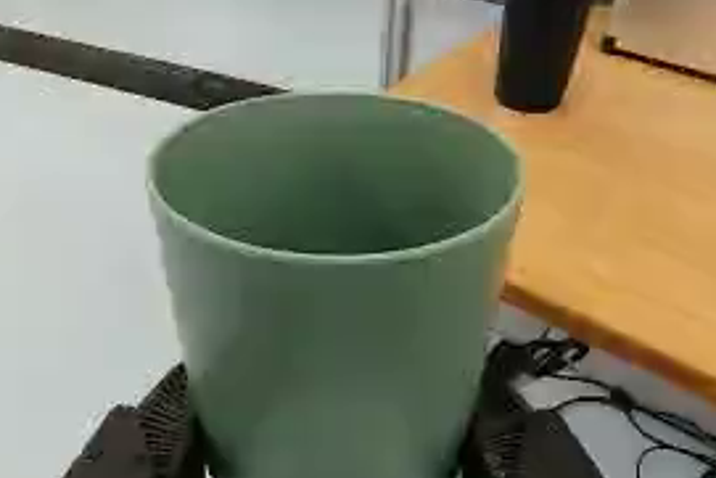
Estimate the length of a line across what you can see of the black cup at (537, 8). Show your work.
Actual size: about 7.3 cm
Edges: (506, 3), (587, 17)
Size in the image = sqrt((587 - 506)^2 + (17 - 3)^2) = 82 px
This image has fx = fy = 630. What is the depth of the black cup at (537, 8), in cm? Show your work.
Depth = focal length * actual size / size in the image = 630 * 7.3 / 82 = 56.1 cm
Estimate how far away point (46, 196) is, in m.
1.705
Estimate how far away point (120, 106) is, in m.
2.108
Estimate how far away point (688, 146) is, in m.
0.582
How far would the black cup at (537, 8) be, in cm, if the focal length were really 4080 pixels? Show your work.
Depth = focal length * actual size / size in the image = 4080 * 7.3 / 82 = 363.2 cm
